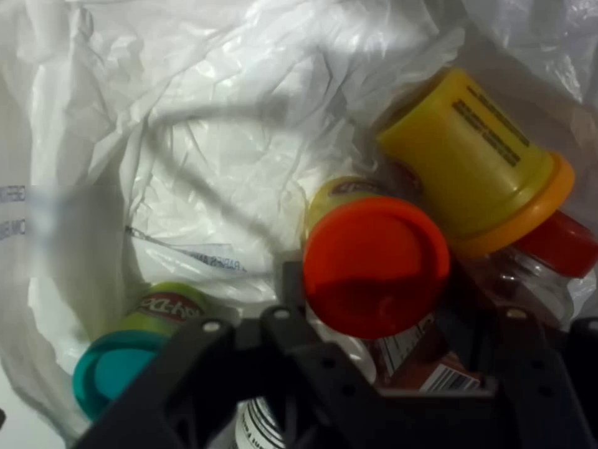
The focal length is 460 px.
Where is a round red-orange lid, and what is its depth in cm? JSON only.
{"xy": [377, 265], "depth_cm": 15.6}
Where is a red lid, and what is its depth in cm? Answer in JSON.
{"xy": [560, 249], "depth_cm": 16.4}
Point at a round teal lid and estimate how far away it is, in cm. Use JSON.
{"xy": [134, 347], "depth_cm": 17.2}
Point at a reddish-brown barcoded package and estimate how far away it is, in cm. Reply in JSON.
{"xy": [425, 361], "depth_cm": 18.5}
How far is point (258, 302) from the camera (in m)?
0.214
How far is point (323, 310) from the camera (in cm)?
15.7
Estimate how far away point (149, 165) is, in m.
0.194
